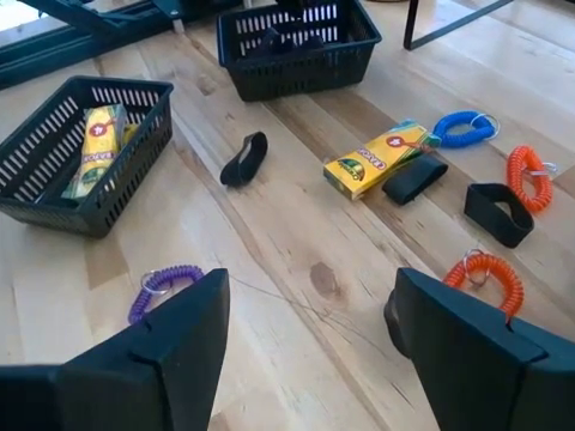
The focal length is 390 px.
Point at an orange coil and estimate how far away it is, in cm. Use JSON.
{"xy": [524, 161], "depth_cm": 31.4}
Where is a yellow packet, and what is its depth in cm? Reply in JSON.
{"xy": [364, 167], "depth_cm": 31.2}
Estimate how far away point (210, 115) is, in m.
0.405
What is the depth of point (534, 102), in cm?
37.0
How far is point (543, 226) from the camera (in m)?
0.283
